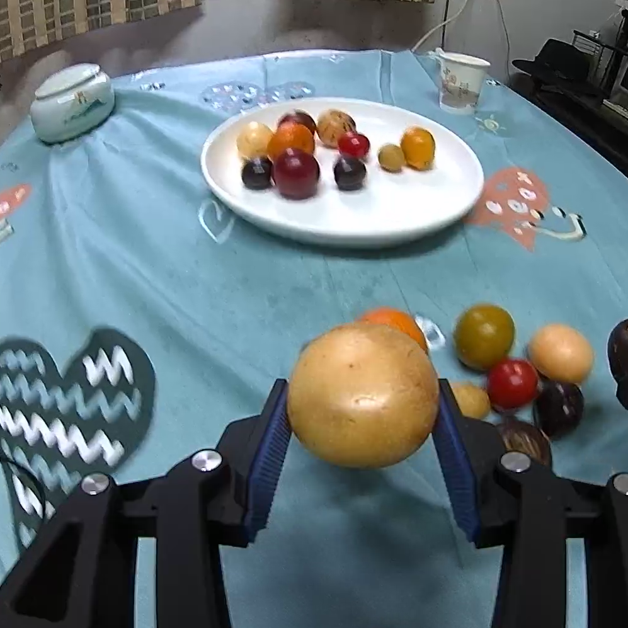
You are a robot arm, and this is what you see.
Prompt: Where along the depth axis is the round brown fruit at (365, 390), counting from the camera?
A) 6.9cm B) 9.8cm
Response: B) 9.8cm

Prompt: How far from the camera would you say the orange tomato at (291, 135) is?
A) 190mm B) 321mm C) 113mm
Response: B) 321mm

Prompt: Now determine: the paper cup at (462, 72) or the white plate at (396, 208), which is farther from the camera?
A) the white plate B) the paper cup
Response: B) the paper cup

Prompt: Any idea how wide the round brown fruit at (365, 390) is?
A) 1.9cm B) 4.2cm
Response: B) 4.2cm

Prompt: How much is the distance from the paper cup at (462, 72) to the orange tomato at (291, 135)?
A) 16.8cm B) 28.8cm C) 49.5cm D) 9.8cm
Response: B) 28.8cm

